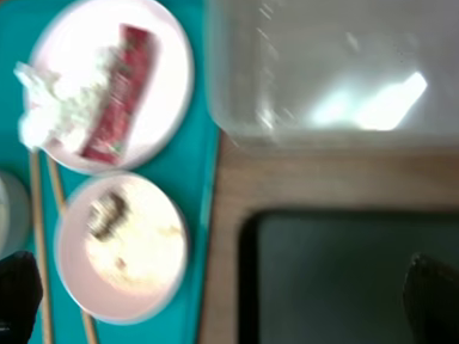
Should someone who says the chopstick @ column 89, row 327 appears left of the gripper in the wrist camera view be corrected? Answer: no
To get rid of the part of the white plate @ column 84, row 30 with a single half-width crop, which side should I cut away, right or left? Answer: left
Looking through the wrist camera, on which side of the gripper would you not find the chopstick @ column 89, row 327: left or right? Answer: right
